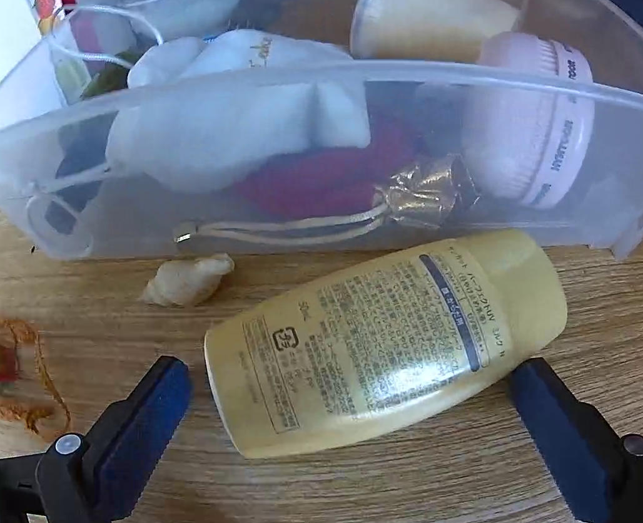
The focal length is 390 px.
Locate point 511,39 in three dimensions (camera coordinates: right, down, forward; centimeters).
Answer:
(5.8, -6.9, 9.6)

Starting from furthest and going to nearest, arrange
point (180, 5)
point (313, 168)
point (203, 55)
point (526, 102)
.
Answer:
point (180, 5), point (203, 55), point (313, 168), point (526, 102)

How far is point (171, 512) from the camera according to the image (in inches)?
3.63

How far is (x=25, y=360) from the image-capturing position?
0.119 m

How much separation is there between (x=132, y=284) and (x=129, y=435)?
0.073 meters

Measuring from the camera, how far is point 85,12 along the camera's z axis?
0.145 m

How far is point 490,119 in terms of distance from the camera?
0.080 m

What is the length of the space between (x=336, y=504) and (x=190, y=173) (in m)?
0.100

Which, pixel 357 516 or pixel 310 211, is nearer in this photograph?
pixel 357 516

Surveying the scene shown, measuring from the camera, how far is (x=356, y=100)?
0.253 feet

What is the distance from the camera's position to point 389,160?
9.6 centimetres

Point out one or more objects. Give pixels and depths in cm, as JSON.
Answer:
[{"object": "small seashell", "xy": [189, 280], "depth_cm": 11.9}, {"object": "yellow lotion bottle", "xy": [386, 340], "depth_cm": 9.1}]

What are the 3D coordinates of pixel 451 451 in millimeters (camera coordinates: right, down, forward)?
(37, 55, 97)

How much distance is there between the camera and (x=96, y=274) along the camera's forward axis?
0.457 feet

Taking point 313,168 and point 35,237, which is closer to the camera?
point 313,168

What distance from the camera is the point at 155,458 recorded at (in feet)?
0.277

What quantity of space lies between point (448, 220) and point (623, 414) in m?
0.093
